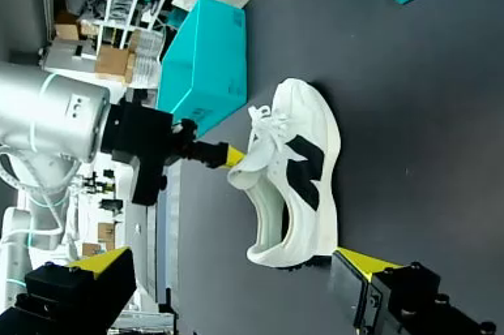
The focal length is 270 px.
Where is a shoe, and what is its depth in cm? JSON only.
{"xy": [295, 134], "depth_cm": 38.1}
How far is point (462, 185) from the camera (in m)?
0.211
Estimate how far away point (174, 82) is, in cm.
96.2
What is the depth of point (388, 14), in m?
0.307
